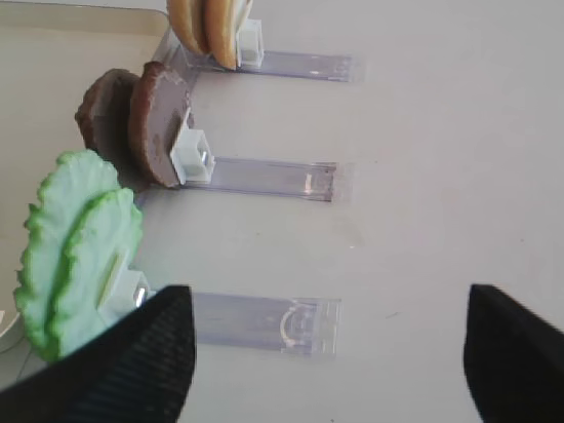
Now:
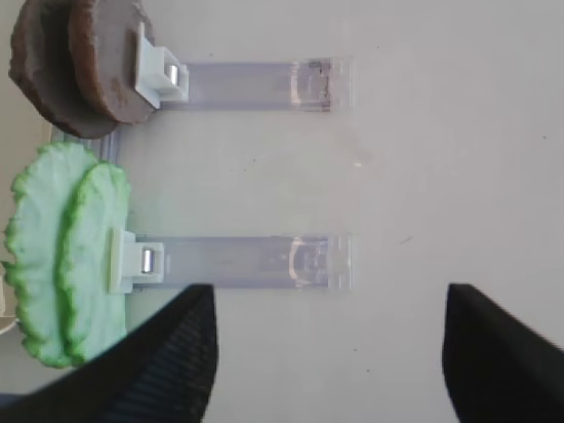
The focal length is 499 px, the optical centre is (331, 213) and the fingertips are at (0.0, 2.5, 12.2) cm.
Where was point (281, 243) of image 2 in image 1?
[272, 305]
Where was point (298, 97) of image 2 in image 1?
[309, 187]
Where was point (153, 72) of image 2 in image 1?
[188, 146]
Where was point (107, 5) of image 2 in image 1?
[167, 84]
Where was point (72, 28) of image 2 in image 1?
[137, 88]
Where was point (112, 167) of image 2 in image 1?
[133, 202]
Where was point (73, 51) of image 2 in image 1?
[132, 104]
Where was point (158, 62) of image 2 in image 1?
[193, 140]
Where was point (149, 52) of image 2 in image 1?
[187, 133]
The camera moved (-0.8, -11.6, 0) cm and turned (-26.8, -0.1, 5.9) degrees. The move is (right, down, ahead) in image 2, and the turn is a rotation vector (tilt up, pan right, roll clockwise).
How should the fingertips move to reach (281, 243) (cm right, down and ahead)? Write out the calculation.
Same point in image 1: (272, 305)
Lens distortion: small
With the camera's turn undone = (272, 305) rotated by (26.8, 0.1, -5.9) degrees = (269, 73)
Shift in y = 73 − 243 = -170 px
Pixels from centre = 73 − 213 = -140 px
Depth = (focal length × move down − pixels from centre × move ahead) ÷ shift = (499 × (-11.6) − (-140) × 0) ÷ (-170) = (-5788.4 − 0) ÷ (-170) = -5788.4 ÷ (-170) = 34.0 cm
Right of the camera = (x − centre x) × depth ÷ focal length = (281 − 331) × 34.0 ÷ 499 = -3.4 cm
Down from the camera = (y − centre y) × depth ÷ focal length = (243 − 213) × 34.0 ÷ 499 = 2.0 cm
Offset = (right, down, depth) − fingertips = (-3.4, 2.0, 34.0) − (0.0, 2.5, 12.2) = (-3.4, -0.5, 21.8) cm
Between the fingers? no
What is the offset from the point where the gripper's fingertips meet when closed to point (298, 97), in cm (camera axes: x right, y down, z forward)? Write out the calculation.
Same point in image 1: (309, 187)
Lens distortion: small
With the camera's turn undone = (309, 187) rotated by (26.8, 0.1, -5.9) degrees = (290, -69)
Shift in y = -69 − 97 = -166 px
Pixels from centre = -69 − 213 = -282 px
Depth = (focal length × move down − pixels from centre × move ahead) ÷ shift = (499 × (-11.6) − (-282) × 0) ÷ (-166) = (-5788.4 − 0) ÷ (-166) = -5788.4 ÷ (-166) = 34.9 cm
Right of the camera = (x − centre x) × depth ÷ focal length = (298 − 331) × 34.9 ÷ 499 = -2.3 cm
Down from the camera = (y − centre y) × depth ÷ focal length = (97 − 213) × 34.9 ÷ 499 = -8.1 cm
Offset = (right, down, depth) − fingertips = (-2.3, -8.1, 34.9) − (0.0, 2.5, 12.2) = (-2.3, -10.6, 22.7) cm
Between the fingers? no
